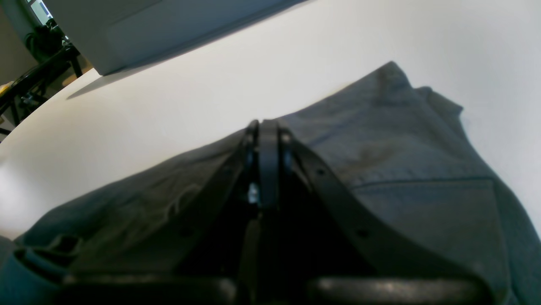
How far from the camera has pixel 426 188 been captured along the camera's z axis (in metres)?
0.140

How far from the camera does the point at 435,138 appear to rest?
0.524 feet

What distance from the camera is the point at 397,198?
0.141 meters

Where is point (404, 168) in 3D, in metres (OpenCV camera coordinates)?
(0.086, 0.010, 0.149)

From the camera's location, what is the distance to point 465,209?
128 millimetres

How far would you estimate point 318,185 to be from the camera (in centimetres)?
7.7

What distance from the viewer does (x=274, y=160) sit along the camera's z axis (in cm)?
10.1

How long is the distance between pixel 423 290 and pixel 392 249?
1.7 cm

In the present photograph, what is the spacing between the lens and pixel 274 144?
4.08 inches

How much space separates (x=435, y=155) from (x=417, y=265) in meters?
0.130

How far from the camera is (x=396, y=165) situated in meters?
0.152

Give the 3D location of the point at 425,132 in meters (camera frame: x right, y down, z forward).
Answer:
(0.111, -0.015, 0.165)

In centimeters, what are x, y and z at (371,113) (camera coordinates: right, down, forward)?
(8.2, -3.2, 19.1)

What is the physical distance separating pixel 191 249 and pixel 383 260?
0.043 meters

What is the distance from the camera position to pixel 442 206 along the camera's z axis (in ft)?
0.436

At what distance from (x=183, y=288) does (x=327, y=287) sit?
2.3 centimetres

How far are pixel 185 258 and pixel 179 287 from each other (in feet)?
0.052
